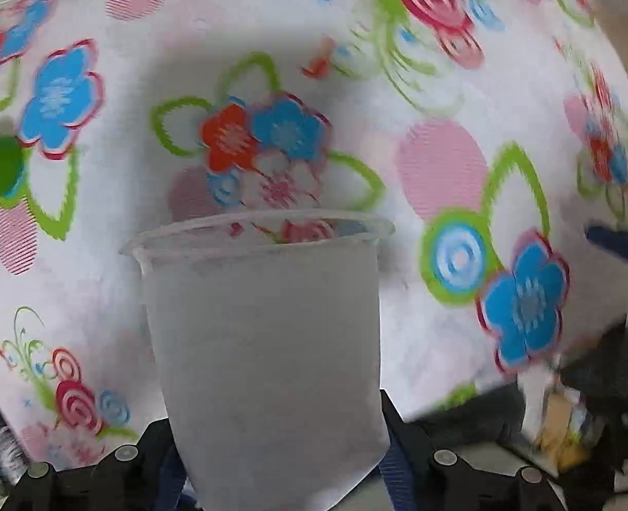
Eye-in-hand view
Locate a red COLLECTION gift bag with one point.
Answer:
no red COLLECTION gift bag in this image
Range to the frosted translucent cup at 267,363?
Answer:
roughly 3.1 inches
